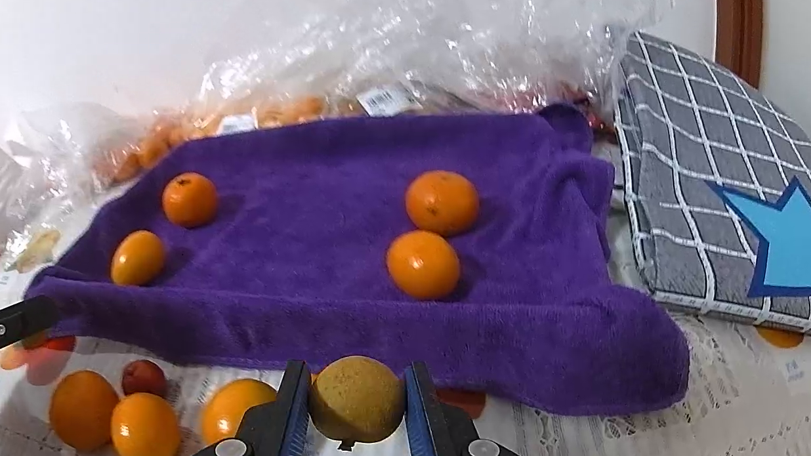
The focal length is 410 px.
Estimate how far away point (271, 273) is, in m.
0.232
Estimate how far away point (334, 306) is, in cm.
15.7
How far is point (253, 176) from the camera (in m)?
0.338
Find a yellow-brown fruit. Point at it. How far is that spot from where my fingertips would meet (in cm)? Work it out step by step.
Where the fingertips would meet: at (359, 380), depth ≈ 12.9 cm
Yellow-brown fruit: at (357, 407), depth ≈ 10.1 cm
Ahead = object depth - fingertip depth = 10.1 - 12.9 = -2.8 cm
Right of the fingertips ≈ -0.1 cm
Down from the fingertips ≈ -0.1 cm
Straight-line distance = √(ahead² + right² + down²) = √((-2.8)² + (-0.1)² + (-0.1)²) = 2.8 cm
